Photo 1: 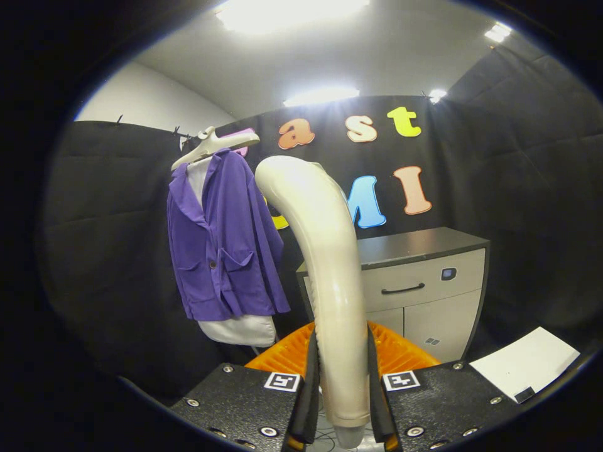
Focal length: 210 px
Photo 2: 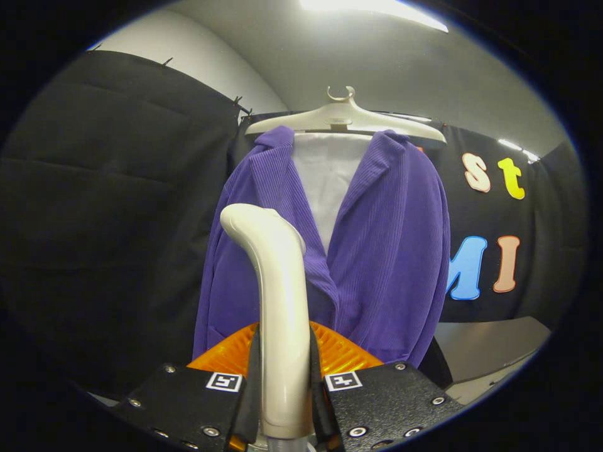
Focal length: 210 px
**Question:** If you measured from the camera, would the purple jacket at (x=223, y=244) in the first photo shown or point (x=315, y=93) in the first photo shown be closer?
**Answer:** purple jacket at (x=223, y=244) in the first photo shown

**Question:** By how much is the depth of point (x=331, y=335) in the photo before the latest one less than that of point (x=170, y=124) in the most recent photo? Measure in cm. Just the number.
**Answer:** 54.0

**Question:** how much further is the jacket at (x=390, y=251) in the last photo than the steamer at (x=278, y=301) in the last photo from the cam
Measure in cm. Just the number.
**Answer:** 12.0

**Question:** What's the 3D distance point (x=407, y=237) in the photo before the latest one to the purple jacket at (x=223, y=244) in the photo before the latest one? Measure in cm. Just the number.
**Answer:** 62.5

